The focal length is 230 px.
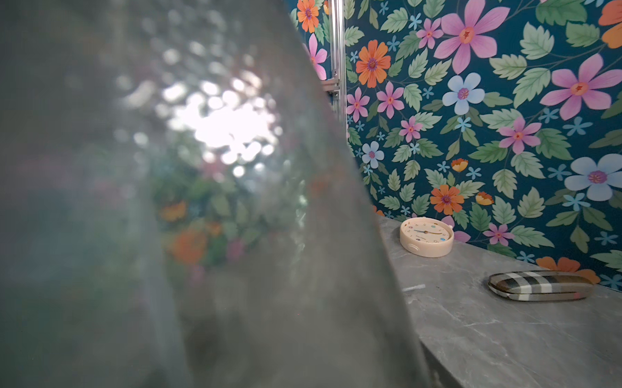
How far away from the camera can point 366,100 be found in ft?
2.420

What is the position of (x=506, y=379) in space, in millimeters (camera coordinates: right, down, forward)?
(271, 242, 325)

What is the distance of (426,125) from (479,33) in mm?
200

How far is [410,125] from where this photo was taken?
664mm

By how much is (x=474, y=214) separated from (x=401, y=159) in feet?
0.771

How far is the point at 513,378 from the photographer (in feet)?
1.071

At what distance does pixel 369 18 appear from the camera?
0.654 m

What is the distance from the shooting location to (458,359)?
354 millimetres

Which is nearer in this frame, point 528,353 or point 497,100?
point 528,353

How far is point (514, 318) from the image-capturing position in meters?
0.404

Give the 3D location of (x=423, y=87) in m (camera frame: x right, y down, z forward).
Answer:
(0.290, -0.256, 0.610)

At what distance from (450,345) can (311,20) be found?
0.782 metres

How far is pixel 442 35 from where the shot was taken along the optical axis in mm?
549

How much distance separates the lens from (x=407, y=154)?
2.282ft

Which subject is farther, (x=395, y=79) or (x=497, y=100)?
(x=395, y=79)

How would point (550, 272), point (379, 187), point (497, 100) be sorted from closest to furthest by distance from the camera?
point (550, 272), point (497, 100), point (379, 187)

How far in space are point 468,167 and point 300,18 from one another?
57.9 cm

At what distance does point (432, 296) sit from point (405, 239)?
154 millimetres

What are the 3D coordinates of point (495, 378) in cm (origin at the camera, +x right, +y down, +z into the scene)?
(25.9, 24.3, 32.7)

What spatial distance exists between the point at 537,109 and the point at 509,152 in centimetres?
8.9

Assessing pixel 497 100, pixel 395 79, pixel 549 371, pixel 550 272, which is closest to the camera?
pixel 549 371

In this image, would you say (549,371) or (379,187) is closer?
(549,371)

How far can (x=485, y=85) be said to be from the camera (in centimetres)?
52.0
